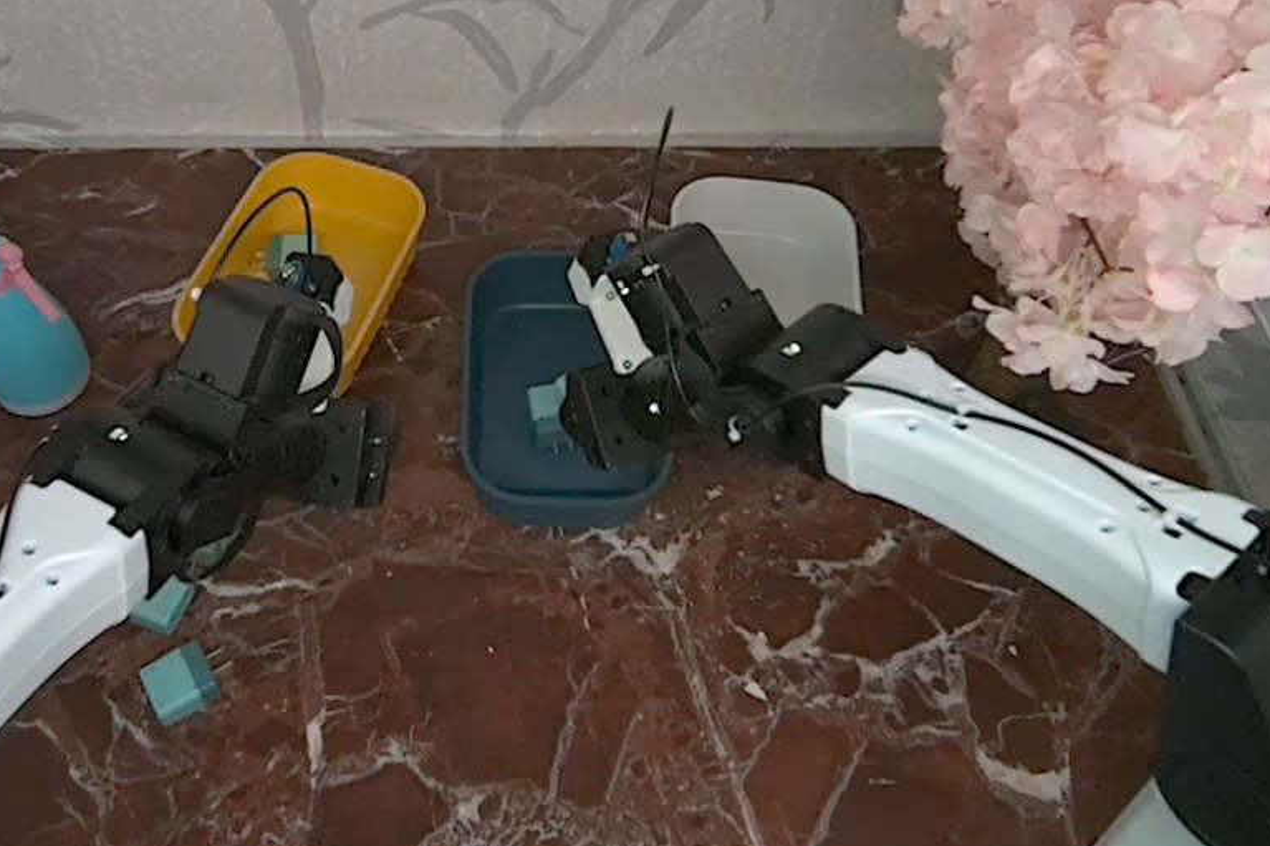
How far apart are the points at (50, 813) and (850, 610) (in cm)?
59.4
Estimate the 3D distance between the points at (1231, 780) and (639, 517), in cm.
52.5
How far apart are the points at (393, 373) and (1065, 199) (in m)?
0.590
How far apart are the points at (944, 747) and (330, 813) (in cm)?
43.3
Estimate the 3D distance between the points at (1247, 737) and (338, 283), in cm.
50.2
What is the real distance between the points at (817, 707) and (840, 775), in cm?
4.7
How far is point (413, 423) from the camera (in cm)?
102.9
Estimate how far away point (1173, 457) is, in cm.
101.4
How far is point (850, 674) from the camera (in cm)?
89.2
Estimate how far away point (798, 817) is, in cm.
82.9
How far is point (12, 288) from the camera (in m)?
0.919
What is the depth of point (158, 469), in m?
0.562
